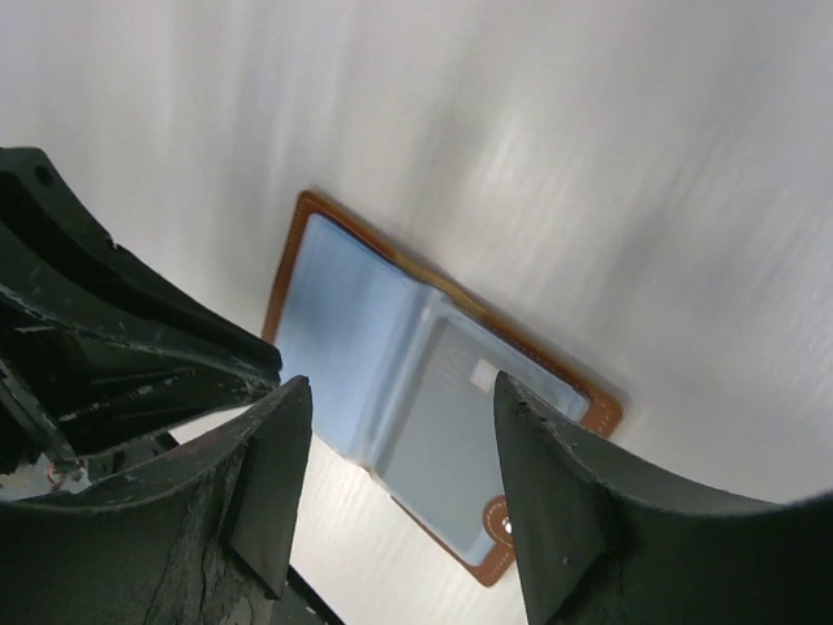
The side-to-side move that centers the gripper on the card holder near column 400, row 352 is 0.3cm to the left.
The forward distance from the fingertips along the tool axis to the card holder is 4.1cm.
